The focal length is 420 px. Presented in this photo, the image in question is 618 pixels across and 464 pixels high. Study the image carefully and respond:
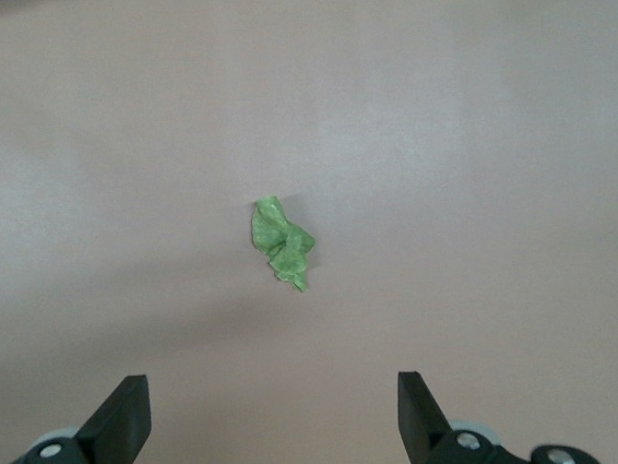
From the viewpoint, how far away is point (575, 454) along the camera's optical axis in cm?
9.7

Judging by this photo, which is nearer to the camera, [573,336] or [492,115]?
[492,115]

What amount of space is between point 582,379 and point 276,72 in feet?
2.040

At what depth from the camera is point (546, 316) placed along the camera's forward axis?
61.1cm

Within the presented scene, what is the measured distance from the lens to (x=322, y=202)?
0.587m

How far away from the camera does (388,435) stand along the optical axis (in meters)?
0.625

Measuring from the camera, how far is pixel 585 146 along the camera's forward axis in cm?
58.5

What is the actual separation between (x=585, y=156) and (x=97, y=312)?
721mm

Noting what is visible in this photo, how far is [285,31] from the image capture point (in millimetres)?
560

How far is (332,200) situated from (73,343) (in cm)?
42.4

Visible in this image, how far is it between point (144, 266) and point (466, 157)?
47.4cm

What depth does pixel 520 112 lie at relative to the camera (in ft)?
1.897

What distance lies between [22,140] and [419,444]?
0.646 metres

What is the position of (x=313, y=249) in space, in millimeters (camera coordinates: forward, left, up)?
(594, -7, -24)

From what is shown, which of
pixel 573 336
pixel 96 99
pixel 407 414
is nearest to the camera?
pixel 407 414

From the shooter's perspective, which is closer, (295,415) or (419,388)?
(419,388)

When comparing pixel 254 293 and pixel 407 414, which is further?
pixel 254 293

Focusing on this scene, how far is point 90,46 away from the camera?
1.830 feet

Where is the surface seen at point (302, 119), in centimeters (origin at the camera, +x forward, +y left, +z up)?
(57.4, 0.8, 15.3)

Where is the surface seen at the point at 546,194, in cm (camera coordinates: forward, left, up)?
(59.1, -33.2, 5.2)

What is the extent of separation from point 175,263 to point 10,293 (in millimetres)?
241

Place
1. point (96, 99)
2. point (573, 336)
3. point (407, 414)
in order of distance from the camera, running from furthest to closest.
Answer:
point (573, 336) → point (96, 99) → point (407, 414)

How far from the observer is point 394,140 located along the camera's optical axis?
1.900 ft
